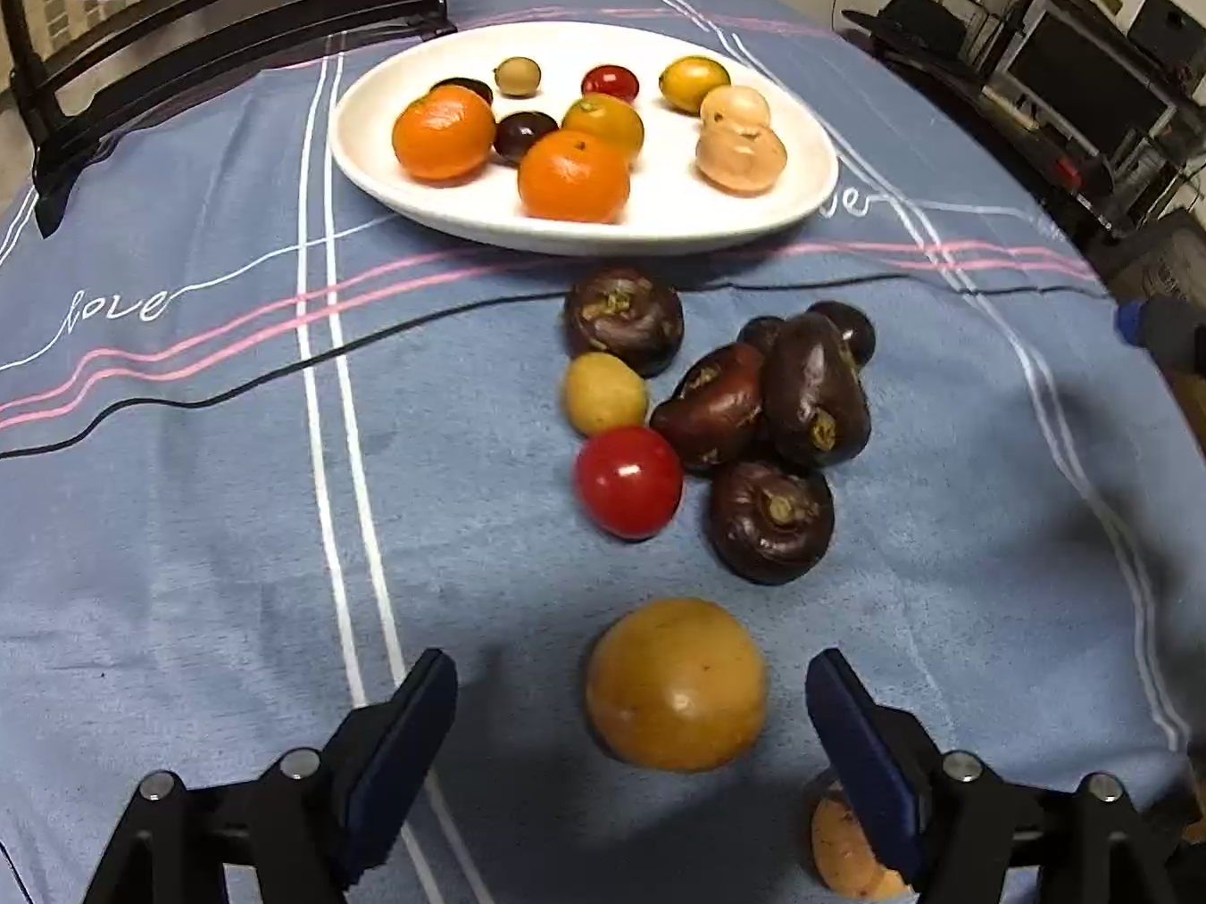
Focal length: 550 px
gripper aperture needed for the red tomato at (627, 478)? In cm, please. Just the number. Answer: 3.0
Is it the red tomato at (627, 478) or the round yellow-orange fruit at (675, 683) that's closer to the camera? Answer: round yellow-orange fruit
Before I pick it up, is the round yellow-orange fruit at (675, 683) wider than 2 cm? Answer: Yep
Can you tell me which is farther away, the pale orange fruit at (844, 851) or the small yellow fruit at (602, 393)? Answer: small yellow fruit
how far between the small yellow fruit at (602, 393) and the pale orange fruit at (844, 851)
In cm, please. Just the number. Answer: 14.8
